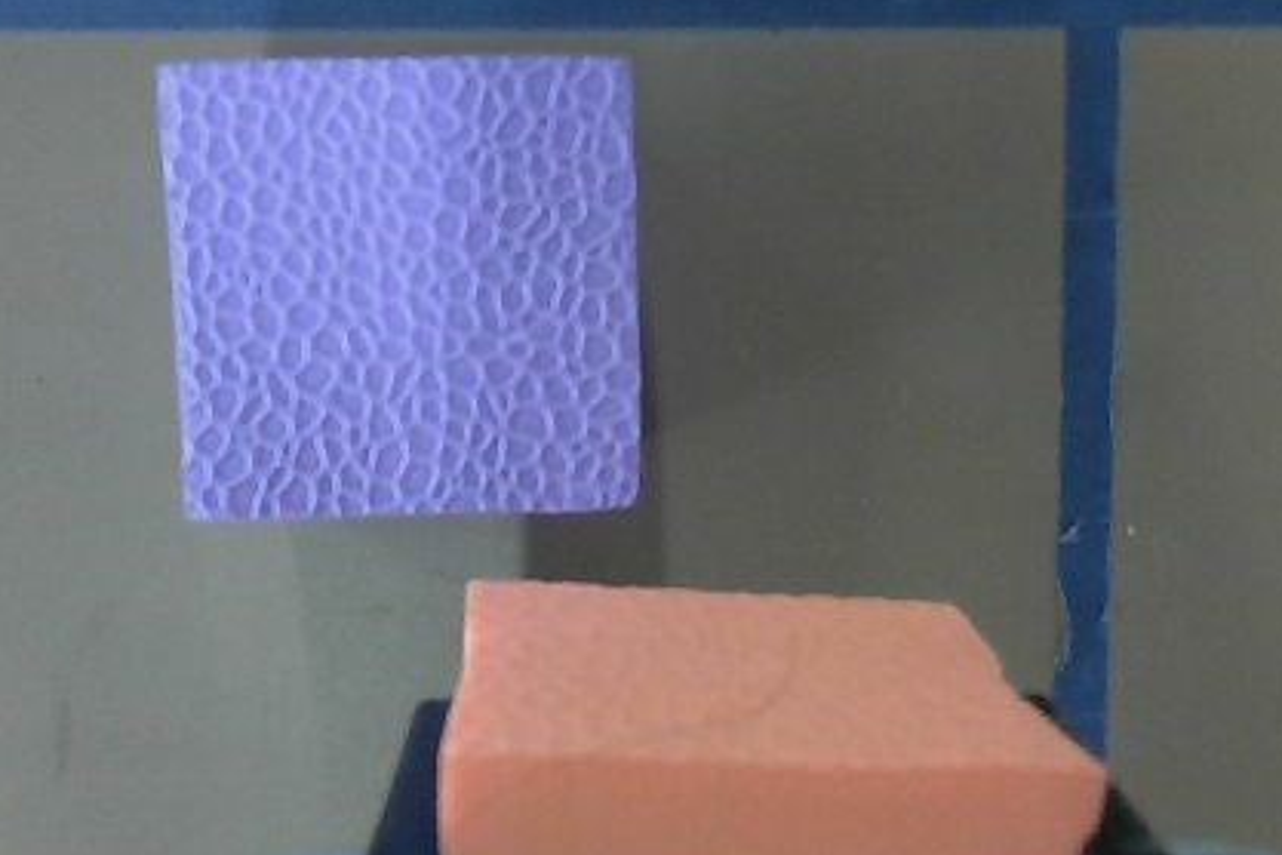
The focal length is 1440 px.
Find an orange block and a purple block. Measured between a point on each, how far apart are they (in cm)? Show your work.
Orange block: pixel (767, 838), depth ≈ 11.5 cm
Purple block: pixel (404, 238), depth ≈ 17.6 cm
Difference across the image ≈ 6.8 cm
Depth difference = 17.6 - 11.5 = 6.1 cm
Distance = √(difference across the image² + depth difference²) = √(6.8² + 6.1²) = 9.1 cm
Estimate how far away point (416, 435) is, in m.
0.179
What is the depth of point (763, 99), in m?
0.243
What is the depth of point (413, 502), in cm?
17.9
